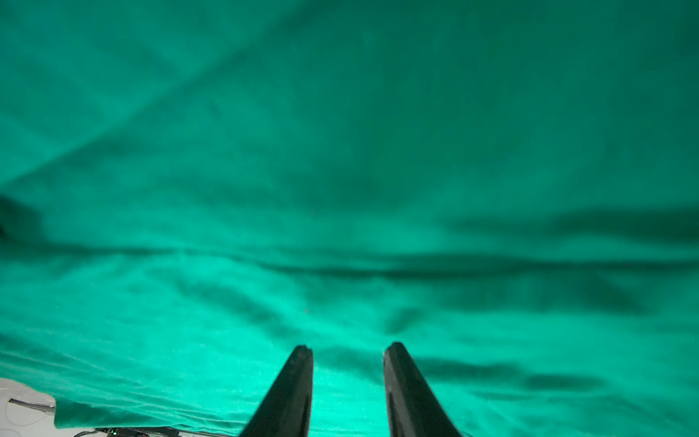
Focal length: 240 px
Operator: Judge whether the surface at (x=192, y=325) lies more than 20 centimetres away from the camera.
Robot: no
